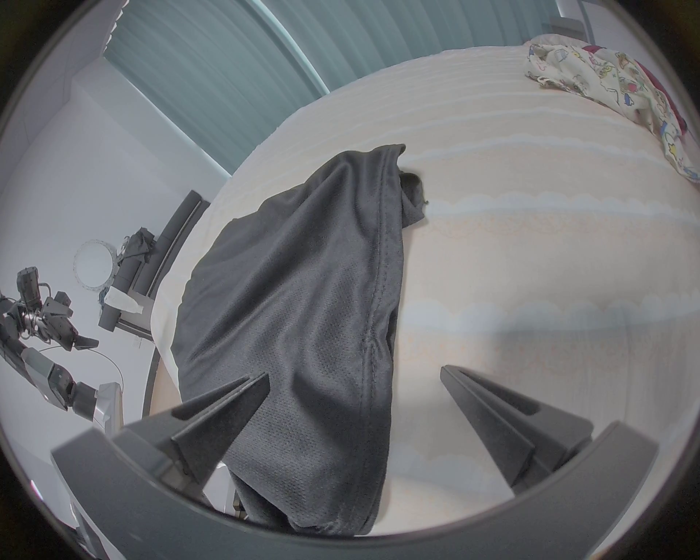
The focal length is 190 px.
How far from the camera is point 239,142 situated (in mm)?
1495

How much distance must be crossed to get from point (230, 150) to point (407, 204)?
2.395 m

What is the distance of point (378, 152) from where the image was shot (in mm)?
136

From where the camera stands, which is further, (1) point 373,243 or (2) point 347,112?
(2) point 347,112

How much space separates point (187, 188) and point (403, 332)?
2.480m

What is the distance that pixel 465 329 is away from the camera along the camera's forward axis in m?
0.080

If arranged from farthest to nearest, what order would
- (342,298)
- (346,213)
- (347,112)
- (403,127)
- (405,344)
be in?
1. (347,112)
2. (403,127)
3. (346,213)
4. (342,298)
5. (405,344)

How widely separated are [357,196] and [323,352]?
0.115 m

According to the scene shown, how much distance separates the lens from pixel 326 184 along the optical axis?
0.471 feet

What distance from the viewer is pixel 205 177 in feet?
5.304

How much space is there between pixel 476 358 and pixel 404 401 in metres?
0.039

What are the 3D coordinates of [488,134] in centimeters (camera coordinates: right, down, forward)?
(13.2, -13.9, 12.5)

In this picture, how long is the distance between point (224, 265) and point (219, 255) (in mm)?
28

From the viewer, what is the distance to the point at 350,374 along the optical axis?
0.094 metres

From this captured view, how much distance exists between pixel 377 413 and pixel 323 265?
9.6 cm

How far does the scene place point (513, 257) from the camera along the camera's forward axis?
8.1cm

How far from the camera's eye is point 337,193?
0.476 feet

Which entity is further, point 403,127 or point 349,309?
point 403,127

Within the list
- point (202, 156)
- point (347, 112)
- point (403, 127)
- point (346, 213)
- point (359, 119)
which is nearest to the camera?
point (346, 213)

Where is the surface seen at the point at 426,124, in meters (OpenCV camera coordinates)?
(0.093, -0.189, 0.178)

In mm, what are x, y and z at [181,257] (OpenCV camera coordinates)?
(-582, -81, 519)

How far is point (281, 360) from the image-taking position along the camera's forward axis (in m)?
0.110
